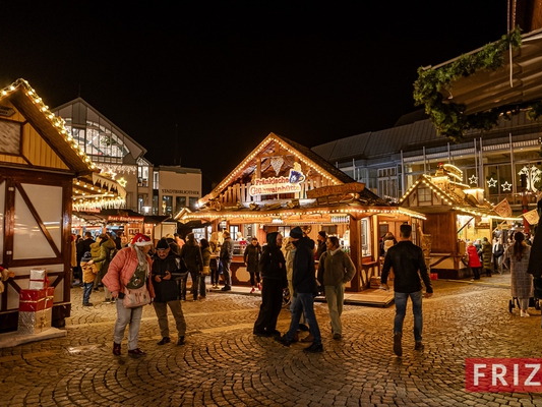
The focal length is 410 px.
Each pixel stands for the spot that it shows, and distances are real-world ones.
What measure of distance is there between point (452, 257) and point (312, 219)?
6465 mm

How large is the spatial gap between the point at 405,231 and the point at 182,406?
4062mm

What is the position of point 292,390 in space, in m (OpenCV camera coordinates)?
(0.25, 2.16, 4.76)

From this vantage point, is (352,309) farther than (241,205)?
No

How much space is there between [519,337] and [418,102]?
5.27 meters

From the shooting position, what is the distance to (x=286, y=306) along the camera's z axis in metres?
10.3

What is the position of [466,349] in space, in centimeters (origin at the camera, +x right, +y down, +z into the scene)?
(300, 224, 627)

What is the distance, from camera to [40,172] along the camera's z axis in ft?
27.3

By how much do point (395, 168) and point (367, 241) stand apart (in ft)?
60.5

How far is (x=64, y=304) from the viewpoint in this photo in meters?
8.38

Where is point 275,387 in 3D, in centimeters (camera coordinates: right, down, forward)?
(5, 217, 488)

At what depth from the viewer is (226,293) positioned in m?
13.3

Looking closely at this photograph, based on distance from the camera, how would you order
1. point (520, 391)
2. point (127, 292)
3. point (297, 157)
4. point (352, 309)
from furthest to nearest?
1. point (297, 157)
2. point (352, 309)
3. point (127, 292)
4. point (520, 391)

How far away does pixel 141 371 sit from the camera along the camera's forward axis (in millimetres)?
5487

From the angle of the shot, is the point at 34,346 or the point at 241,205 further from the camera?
the point at 241,205

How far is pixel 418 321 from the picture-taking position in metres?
6.35

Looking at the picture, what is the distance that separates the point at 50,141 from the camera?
8508 mm

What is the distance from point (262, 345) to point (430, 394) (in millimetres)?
2905

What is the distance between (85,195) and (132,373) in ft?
25.1

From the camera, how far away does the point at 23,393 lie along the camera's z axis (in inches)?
190

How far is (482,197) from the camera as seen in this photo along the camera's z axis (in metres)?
22.5

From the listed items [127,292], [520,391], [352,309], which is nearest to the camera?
[520,391]

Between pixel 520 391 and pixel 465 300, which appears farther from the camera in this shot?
pixel 465 300
